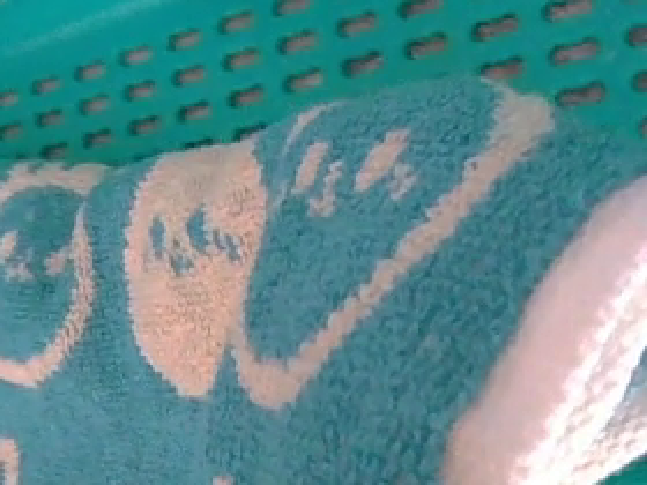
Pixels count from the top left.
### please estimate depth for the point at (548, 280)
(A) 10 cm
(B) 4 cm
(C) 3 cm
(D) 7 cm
(D) 7 cm

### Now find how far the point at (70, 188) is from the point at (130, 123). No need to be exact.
3 cm.

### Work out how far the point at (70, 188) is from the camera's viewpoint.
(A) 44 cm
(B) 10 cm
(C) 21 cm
(C) 21 cm

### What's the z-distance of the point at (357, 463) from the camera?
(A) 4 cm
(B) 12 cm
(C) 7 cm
(C) 7 cm

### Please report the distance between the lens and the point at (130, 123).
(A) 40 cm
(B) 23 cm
(B) 23 cm

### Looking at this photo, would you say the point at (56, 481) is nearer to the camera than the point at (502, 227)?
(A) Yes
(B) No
(B) No

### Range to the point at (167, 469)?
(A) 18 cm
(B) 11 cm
(A) 18 cm

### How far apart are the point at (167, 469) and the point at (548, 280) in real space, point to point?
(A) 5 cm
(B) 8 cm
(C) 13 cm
(C) 13 cm

